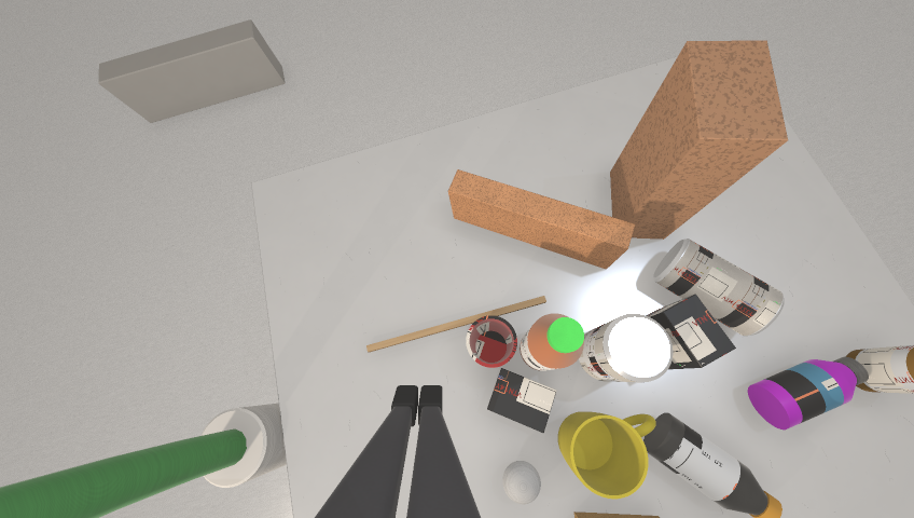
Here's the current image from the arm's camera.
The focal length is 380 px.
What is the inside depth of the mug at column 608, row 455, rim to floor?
8.9 centimeters
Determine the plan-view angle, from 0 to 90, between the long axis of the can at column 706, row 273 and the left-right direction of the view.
37 deg
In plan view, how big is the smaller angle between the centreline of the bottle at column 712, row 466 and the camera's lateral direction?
36 deg
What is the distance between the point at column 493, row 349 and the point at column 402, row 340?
12.0 centimeters
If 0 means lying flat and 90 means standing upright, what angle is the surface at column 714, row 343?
0 deg
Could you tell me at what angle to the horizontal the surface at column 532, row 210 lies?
1 deg
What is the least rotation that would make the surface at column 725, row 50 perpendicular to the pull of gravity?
0 deg
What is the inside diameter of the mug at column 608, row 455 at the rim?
6.7 centimeters
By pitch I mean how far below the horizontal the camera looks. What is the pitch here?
72 deg
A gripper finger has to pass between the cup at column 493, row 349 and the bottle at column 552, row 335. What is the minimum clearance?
0.9 centimeters
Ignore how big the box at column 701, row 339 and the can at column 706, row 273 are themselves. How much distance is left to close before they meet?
2.1 centimeters
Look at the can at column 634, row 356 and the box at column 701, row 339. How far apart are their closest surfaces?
1.6 centimeters
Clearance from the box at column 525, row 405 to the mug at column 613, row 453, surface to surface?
1.8 centimeters
